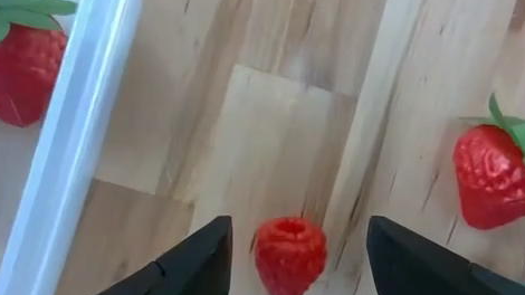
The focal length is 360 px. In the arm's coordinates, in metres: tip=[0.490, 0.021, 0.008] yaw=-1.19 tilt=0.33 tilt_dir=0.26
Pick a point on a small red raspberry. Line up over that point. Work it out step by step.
Small red raspberry: pixel (288, 259)
Where the gripper would land: (306, 233)
Error right in the image ≈ -0.006 m
Error up in the image ≈ -0.007 m
Image right, in the arm's axes = (cos(yaw), sin(yaw)) = (cos(-1.19), sin(-1.19)) = (0.372, -0.928)
Image up, in the arm's axes = (-sin(yaw), cos(yaw)) = (0.928, 0.372)
Move = error right * image right + error up * image up = -0.006 * (0.372, -0.928) + (-0.007) * (0.928, 0.372) = (-0.009, 0.003) m
New position = tip + move = (0.490, 0.021) + (-0.009, 0.003) = (0.481, 0.024) m
Distance to move = sqrt((-0.009)^2 + 0.003^2) = 0.009 m
Lined up before the move (within 0.02 m)? 0.009 < 0.02, so yes
